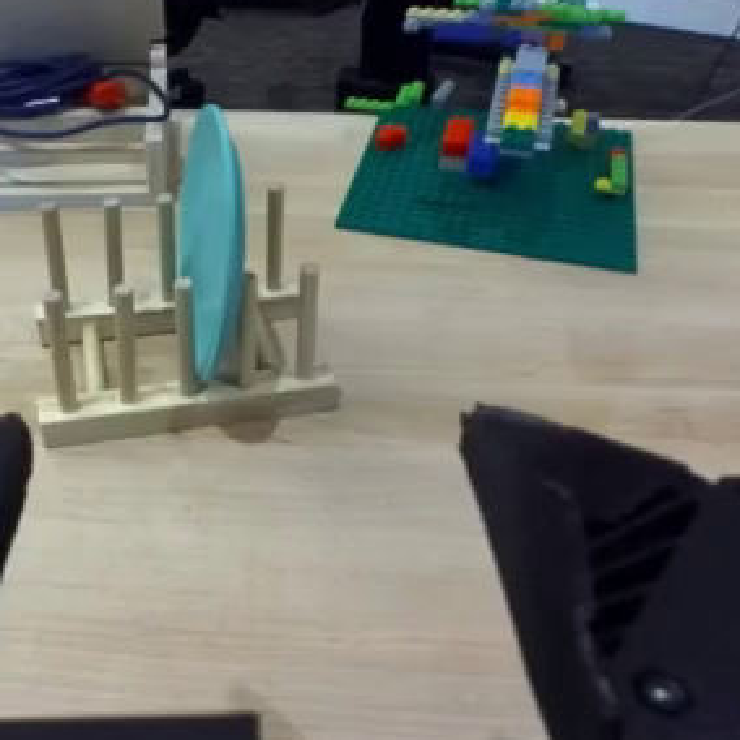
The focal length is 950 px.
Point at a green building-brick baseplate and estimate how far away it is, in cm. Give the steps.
Position in the image: (532, 214)
Endpoints: (362, 161), (635, 203)
Size in the image = √((635 - 362)² + (203 - 161)²) = 276 px
Real size ≈ 15.9 cm
Depth = focal length · real size / size in the image = 950 · 15.9 / 276 = 54.7 cm
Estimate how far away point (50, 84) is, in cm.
54.5
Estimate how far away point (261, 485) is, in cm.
38.4
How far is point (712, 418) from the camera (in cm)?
41.5
